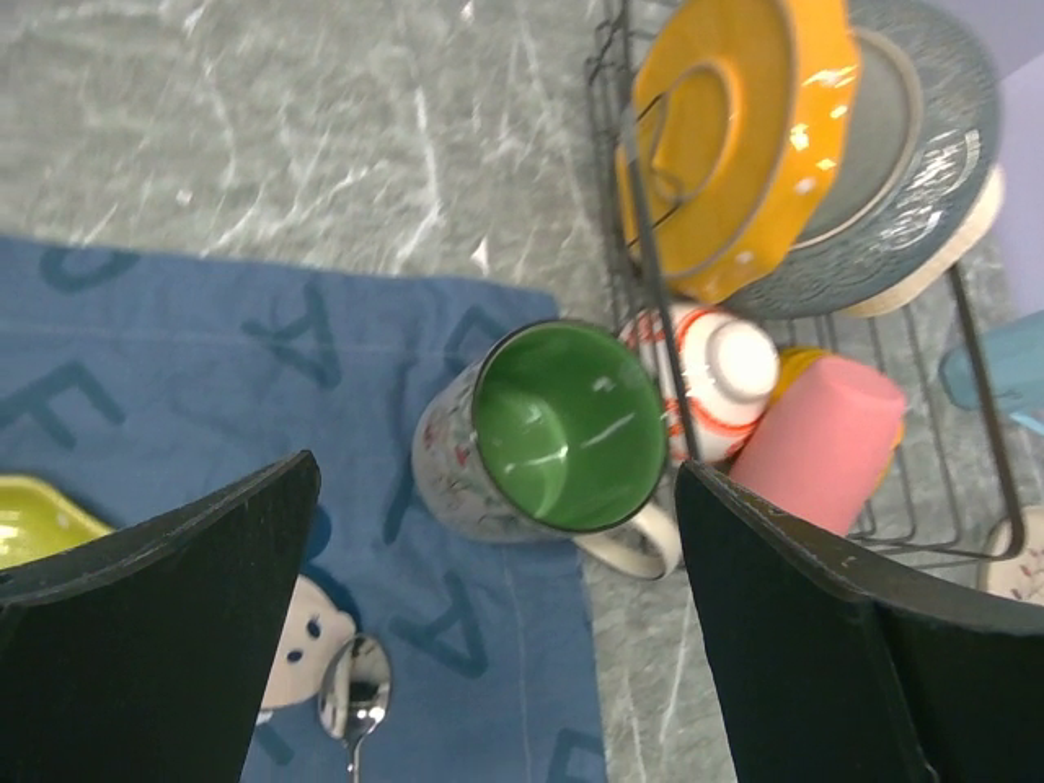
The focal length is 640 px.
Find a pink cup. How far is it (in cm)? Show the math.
Position in the image: (818, 455)
Edges: (773, 406), (882, 471)
Size in pixels = √((882 − 773)² + (471 − 406)²) = 127 px
Physical size ≈ 6.8 cm
Distance from the camera = focal length × physical size ÷ size in pixels = 640 × 6.8 ÷ 127 = 34.3 cm
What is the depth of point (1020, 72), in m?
0.707
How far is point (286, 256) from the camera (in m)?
0.370
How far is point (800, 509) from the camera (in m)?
0.364
